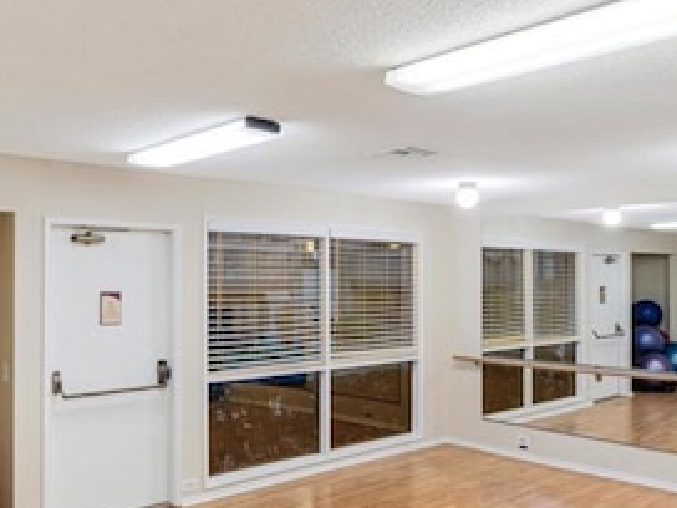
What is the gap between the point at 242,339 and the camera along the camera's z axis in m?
5.56

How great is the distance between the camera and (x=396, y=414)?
679cm

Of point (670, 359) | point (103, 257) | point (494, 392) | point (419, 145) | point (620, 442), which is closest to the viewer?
point (419, 145)

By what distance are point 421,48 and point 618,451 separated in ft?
15.4

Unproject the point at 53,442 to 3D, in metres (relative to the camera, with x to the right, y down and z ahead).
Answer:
(-1.90, 1.27, 4.53)

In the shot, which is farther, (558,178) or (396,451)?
(396,451)

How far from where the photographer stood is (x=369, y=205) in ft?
21.1

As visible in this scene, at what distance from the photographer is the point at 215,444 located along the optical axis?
17.7 feet

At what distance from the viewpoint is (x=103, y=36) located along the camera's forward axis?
2302 millimetres

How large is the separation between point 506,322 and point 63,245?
4.91 m

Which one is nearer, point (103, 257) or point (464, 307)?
point (103, 257)

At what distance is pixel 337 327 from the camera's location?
620 centimetres

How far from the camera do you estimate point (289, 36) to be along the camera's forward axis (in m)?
2.28

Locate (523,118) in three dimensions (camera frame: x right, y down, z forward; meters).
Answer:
(0.91, -0.65, 3.38)

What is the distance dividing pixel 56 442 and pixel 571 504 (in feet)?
12.2

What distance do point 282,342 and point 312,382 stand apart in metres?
0.51

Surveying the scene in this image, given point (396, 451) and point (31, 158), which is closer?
point (31, 158)

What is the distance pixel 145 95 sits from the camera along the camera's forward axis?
3003 millimetres

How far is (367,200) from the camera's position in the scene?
6.40m

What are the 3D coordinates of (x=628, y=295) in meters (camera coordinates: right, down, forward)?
(4.10, 0.60, 9.64)

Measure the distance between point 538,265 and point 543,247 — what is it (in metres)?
0.22

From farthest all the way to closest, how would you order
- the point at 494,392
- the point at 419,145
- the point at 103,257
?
the point at 494,392 → the point at 103,257 → the point at 419,145

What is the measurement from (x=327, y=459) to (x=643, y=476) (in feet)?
8.74
